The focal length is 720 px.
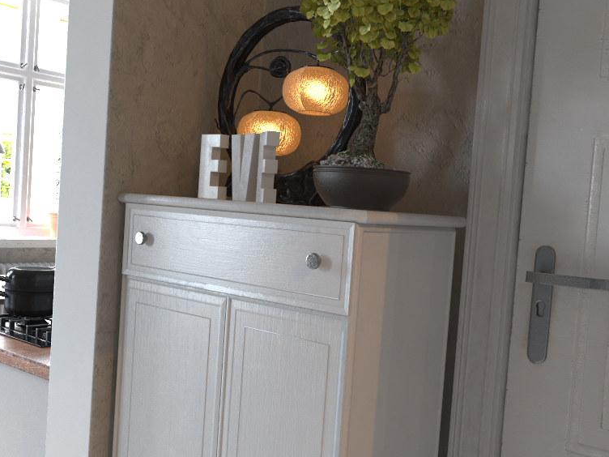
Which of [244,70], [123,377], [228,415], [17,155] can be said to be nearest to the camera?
[228,415]

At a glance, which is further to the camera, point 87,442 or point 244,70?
point 244,70

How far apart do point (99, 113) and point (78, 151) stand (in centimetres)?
11

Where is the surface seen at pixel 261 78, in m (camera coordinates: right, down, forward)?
(-0.11, -0.40, 1.90)

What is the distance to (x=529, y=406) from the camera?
1398mm

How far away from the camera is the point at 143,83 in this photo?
1.62 meters

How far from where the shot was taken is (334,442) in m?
1.21

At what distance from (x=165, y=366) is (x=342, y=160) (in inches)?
22.4

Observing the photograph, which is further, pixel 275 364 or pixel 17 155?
pixel 17 155

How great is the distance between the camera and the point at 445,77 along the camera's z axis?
1556 mm

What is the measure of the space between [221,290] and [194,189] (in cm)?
45

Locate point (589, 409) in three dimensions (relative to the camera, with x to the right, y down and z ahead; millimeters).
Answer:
(534, 340, 1330)

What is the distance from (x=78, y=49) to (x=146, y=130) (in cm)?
23

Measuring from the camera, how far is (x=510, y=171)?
1.40m

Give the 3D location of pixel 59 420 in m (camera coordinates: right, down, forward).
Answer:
(-0.57, 0.44, 1.66)

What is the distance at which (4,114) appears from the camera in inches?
354

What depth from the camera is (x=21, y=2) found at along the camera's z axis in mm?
5337

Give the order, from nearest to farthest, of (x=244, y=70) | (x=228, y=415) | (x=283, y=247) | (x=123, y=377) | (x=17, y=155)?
(x=283, y=247), (x=228, y=415), (x=123, y=377), (x=244, y=70), (x=17, y=155)

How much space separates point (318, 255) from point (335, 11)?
428mm

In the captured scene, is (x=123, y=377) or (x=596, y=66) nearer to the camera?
(x=596, y=66)

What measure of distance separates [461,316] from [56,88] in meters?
4.87

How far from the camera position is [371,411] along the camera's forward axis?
125 cm

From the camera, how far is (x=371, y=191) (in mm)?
1328
